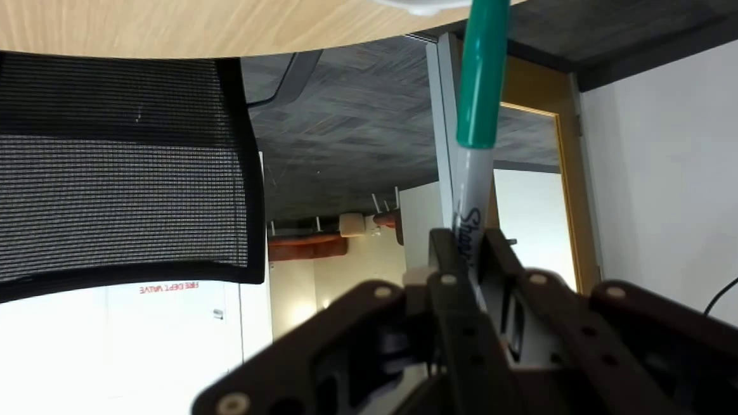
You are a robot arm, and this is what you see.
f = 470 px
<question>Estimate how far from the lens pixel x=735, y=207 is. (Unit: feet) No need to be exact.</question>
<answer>7 feet.</answer>
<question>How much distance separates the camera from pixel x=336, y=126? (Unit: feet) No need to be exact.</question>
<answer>11 feet.</answer>
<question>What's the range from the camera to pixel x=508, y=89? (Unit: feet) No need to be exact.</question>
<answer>7 feet.</answer>
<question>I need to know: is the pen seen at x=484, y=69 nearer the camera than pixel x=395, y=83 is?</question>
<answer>Yes.</answer>
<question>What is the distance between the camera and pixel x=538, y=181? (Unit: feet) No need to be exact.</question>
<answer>13 feet.</answer>
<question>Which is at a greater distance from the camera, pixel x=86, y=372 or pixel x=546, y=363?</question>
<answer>Pixel x=86, y=372.</answer>
